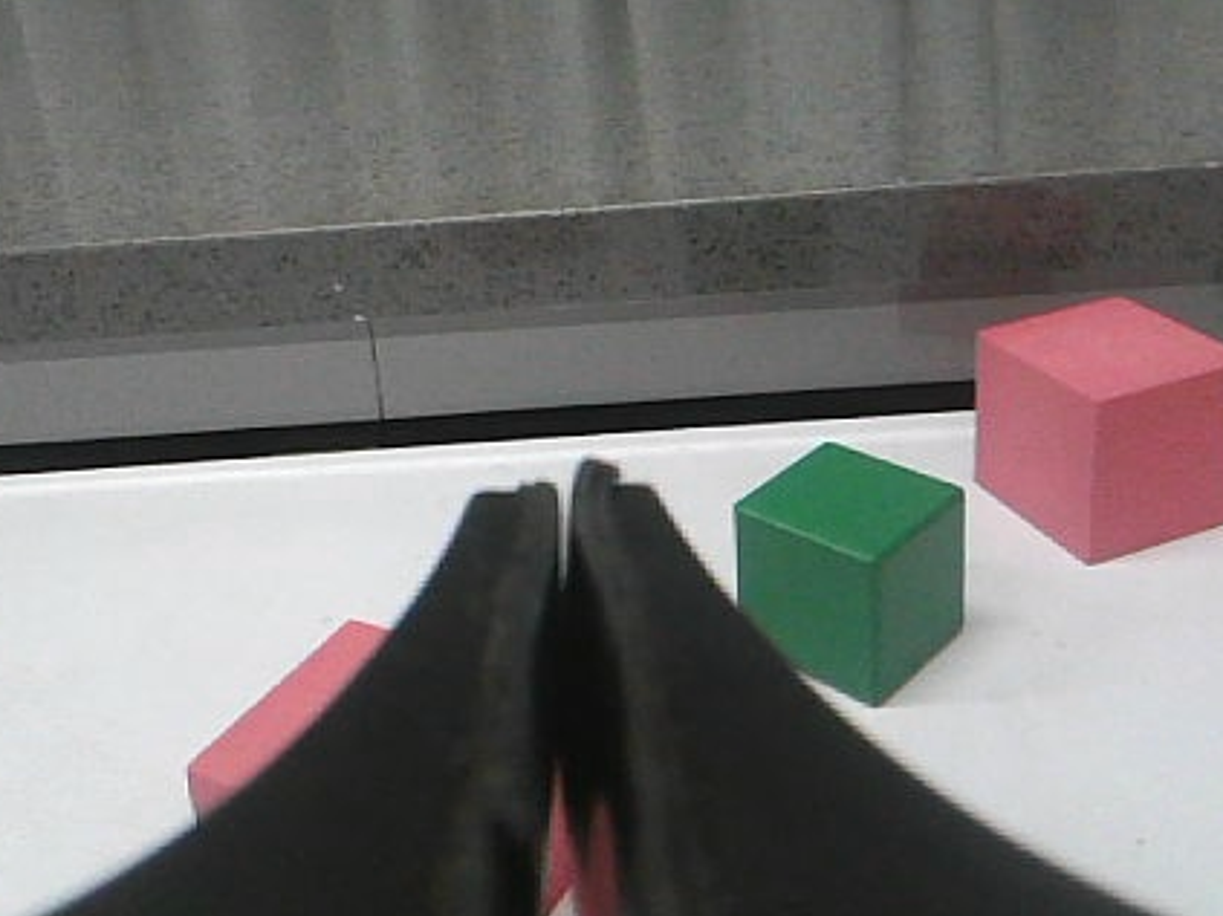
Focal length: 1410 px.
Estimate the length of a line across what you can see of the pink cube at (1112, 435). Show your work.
Actual size ≈ 9.2 cm
Edge pixels: (1110, 556), (1115, 299)
Size in pixels = √((1115 − 1110)² + (556 − 299)²) = 257 px
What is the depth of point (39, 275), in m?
0.547
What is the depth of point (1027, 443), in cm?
47.9
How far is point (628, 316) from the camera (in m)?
0.557
